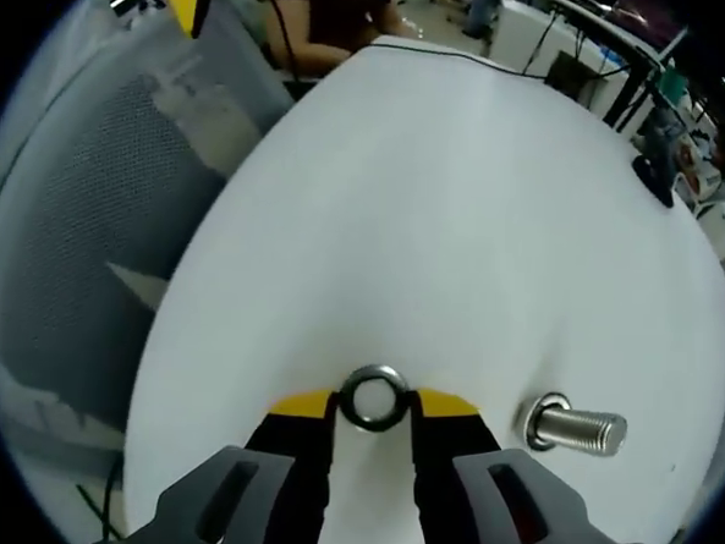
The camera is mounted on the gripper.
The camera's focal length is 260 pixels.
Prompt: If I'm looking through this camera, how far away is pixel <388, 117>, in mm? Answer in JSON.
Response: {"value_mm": 192}

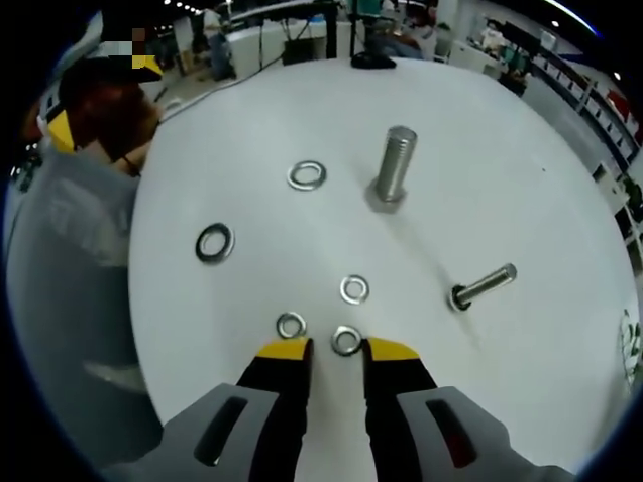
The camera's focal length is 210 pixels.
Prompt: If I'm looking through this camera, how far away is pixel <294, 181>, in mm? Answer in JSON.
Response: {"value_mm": 182}

